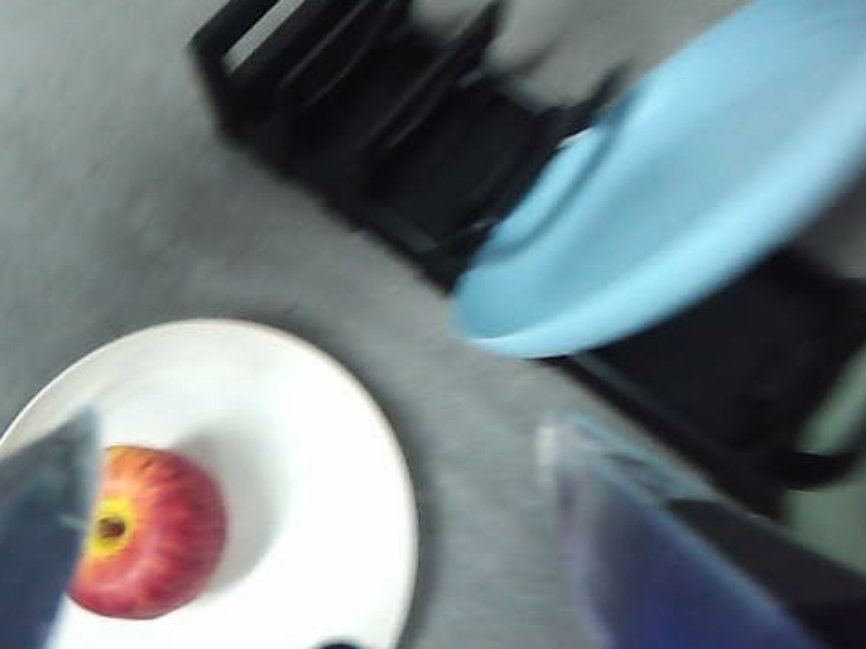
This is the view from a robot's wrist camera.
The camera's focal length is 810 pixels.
1. Give the up/down error between the gripper's forward axis and the apple at (152, 532), measured in the wrist camera view. I need it in cm. Use signs: + is down.
+13.4
2. Which way is the apple at (152, 532) from the gripper, left or right?
left
3. What advance is still needed to bring the fingertips level with the apple at (152, 532) in cm?
14.3
